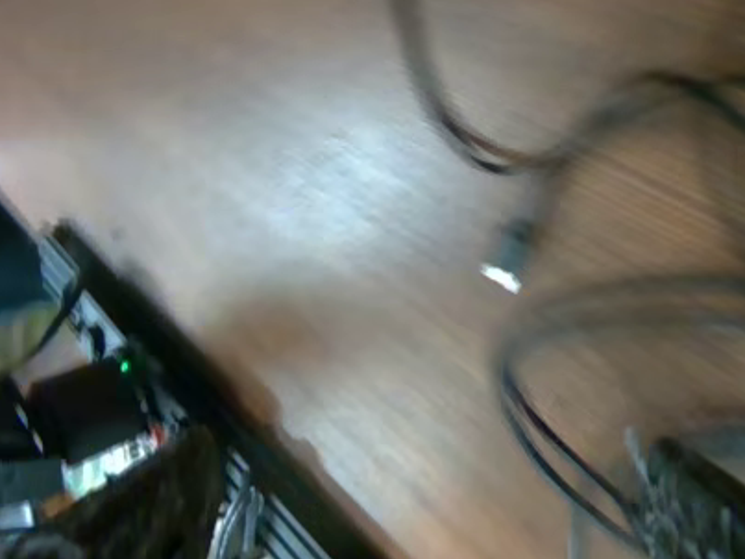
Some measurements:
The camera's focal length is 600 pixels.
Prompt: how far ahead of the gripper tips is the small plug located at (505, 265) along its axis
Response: 12.6 cm in the pointing direction.

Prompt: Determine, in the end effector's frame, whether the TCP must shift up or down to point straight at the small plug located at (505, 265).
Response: Move down.

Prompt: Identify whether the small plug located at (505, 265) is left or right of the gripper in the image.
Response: Right, I think.

